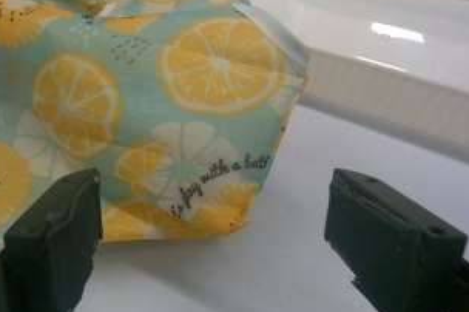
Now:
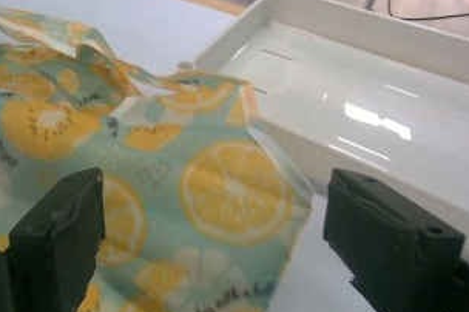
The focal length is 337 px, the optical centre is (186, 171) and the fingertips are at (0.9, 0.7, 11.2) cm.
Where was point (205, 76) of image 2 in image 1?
out of view
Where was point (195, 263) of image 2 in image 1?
[176, 137]
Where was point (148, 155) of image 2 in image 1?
[124, 33]
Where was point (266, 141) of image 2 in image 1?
[254, 12]
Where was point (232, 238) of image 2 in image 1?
[217, 110]
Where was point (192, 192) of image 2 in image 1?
[172, 68]
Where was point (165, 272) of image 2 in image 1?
[145, 154]
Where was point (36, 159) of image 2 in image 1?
[2, 47]
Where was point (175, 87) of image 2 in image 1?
out of view
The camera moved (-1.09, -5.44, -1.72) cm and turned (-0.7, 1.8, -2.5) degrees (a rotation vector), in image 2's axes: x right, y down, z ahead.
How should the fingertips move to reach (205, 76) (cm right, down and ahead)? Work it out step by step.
Match in image 1: out of view, so can't triangulate
Depth ≈ 19.2 cm
Right of the camera = (x - centre x) × depth / focal length = (205 - 186) × 19.2 / 337 = 1.1 cm
Down from the camera = (y - centre y) × depth / focal length = (76 - 171) × 19.2 / 337 = -5.4 cm
Offset = (right, down, depth) - fingertips = (1.1, -5.4, 19.2) - (0.9, 0.7, 11.2) = (0.2, -6.1, 8.0) cm
Between the fingers? no
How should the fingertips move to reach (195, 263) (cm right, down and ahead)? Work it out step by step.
Match in image 1: (176, 137)
Lens distortion: small
With the camera's turn undone = (176, 137) rotated by (0.7, -1.8, 2.5) degrees = (167, 132)
Disparity in y = 132 - 263 = -131 px
Pixels from centre = 132 - 171 = -39 px
Depth = (focal length × move down - pixels from centre × move ahead) / disparity = (337 × (-5.44) - (-39) × (-1.72)) / (-131) = (-1833.28 - 67.08) / (-131) = -1900.36 / (-131) = 14.5 cm
Right of the camera = (x - centre x) × depth / focal length = (195 - 186) × 14.5 / 337 = 0.4 cm
Down from the camera = (y - centre y) × depth / focal length = (263 - 171) × 14.5 / 337 = 4.0 cm
Offset = (right, down, depth) - fingertips = (0.4, 4.0, 14.5) - (0.9, 0.7, 11.2) = (-0.5, 3.3, 3.3) cm
Between the fingers? no
